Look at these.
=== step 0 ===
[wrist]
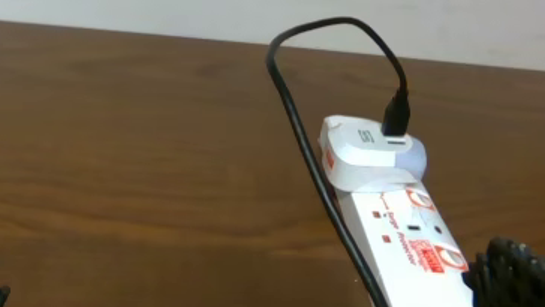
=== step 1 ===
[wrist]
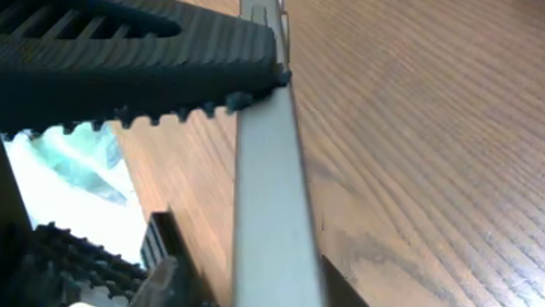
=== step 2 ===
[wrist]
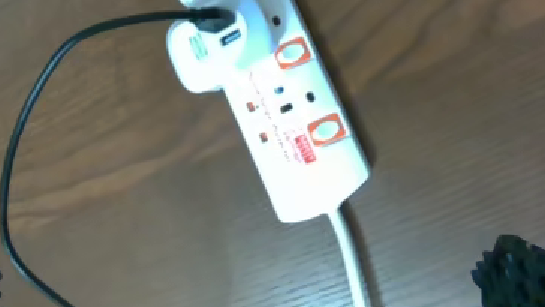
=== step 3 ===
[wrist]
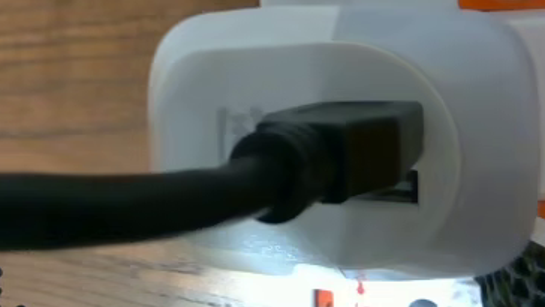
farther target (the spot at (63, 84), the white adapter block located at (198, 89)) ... The spot at (63, 84).
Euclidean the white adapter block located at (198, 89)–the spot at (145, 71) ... 76 millimetres.
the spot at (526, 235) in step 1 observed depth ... 212 millimetres.
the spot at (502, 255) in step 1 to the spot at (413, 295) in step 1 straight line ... 54 millimetres.
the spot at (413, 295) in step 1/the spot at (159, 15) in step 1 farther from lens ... The spot at (413, 295) in step 1.
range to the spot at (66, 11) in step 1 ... 76 millimetres.
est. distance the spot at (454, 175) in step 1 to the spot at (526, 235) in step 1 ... 41 millimetres.
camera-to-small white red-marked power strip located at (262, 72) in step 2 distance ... 323 millimetres.
